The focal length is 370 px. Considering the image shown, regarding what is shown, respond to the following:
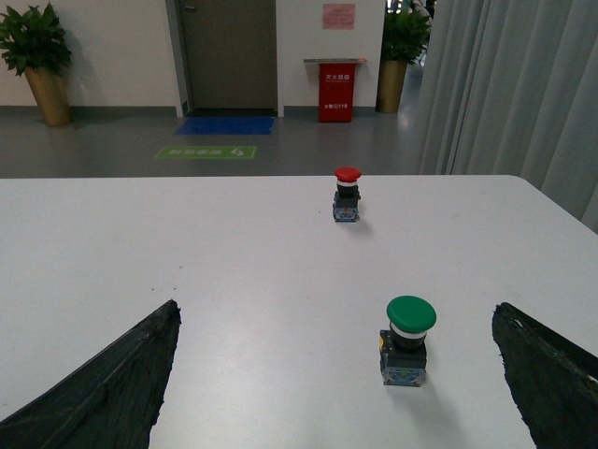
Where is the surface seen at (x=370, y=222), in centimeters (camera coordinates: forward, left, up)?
(55.0, -10.4, 1.0)

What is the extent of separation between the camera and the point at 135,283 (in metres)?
0.431

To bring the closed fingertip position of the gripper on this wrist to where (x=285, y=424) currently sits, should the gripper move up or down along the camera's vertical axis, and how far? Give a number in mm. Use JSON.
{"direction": "down", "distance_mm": 129}

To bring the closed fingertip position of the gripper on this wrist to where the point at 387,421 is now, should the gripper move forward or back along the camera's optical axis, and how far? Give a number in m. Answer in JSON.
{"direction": "forward", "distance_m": 0.188}

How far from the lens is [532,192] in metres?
0.656

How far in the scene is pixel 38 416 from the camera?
0.199ft

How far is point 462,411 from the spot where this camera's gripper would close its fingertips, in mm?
261

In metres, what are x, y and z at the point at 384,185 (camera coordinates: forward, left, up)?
(0.655, -0.149, 0.076)

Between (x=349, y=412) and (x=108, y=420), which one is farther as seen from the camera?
(x=349, y=412)

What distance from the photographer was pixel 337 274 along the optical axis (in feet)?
1.466

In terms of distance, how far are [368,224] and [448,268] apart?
130 mm

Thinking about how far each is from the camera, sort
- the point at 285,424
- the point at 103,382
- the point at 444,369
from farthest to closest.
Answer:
the point at 444,369 → the point at 285,424 → the point at 103,382

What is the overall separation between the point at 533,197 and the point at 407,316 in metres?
0.505

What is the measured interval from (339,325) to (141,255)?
273 mm

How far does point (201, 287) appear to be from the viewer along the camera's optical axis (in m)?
0.425

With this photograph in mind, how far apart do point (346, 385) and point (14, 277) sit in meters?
0.407

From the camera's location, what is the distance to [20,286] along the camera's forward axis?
424mm

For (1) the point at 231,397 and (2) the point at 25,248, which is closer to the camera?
(1) the point at 231,397

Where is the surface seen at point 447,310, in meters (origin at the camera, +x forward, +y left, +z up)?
(0.397, -0.158, -0.087)

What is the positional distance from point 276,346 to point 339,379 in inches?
2.65

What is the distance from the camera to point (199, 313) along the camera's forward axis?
390 mm

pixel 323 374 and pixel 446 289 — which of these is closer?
pixel 323 374

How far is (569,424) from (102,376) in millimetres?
92

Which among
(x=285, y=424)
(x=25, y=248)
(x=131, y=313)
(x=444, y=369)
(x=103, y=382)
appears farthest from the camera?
(x=25, y=248)

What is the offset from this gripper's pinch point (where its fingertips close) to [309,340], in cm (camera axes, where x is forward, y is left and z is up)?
(25.8, -0.2, -8.5)

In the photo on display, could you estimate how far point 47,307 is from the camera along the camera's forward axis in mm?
397

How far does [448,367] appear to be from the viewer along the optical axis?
13.03 inches
